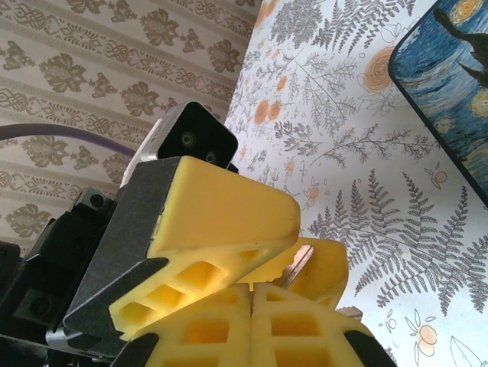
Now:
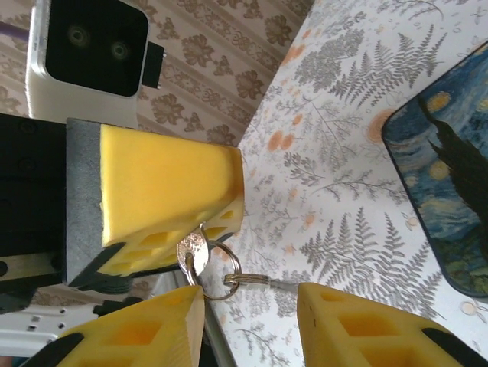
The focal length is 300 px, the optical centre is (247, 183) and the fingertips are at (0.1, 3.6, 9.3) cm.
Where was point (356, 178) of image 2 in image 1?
[360, 136]
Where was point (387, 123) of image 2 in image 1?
[394, 57]
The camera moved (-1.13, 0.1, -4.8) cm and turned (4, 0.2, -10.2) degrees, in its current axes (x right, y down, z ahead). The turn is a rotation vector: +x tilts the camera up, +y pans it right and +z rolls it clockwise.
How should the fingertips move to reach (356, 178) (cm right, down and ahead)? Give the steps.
In image 1: (360, 136)
Lens distortion: small
With the camera's turn undone = (360, 136) rotated by (-4, -0.2, 10.2) degrees = (363, 178)
Parallax in x = 363 − 356 = 7 px, too small to triangulate
Depth by eye ≈ 31.8 cm
Right of the camera = (x − centre x) × depth / focal length = (356 − 247) × 31.8 / 300 = 11.6 cm
Down from the camera = (y − centre y) × depth / focal length = (178 − 183) × 31.8 / 300 = -0.5 cm
From the fingertips = (right, down, depth) − fingertips = (11.6, -0.5, 31.8) − (0.1, 3.6, 9.3) = (11.5, -4.1, 22.5) cm
Between the fingers? no
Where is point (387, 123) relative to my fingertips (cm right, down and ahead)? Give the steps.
In image 1: (394, 57)
Lens distortion: small
With the camera's turn undone = (394, 57) rotated by (-4, -0.2, 10.2) degrees = (407, 108)
Parallax in x = 407 − 387 = 20 px
Pixels from centre = 407 − 247 = 160 px
Depth = (focal length × move right − pixels from centre × move ahead) / parallax = (300 × (-1.13) − 160 × (-4.8)) / 20 = (-339 − (-768)) / 20 = 429 / 20 = 21.4 cm
Right of the camera = (x − centre x) × depth / focal length = (387 − 247) × 21.4 / 300 = 10.0 cm
Down from the camera = (y − centre y) × depth / focal length = (123 − 183) × 21.4 / 300 = -4.3 cm
From the fingertips = (right, down, depth) − fingertips = (10.0, -4.3, 21.4) − (0.1, 3.6, 9.3) = (9.9, -7.9, 12.1) cm
Between the fingers? no
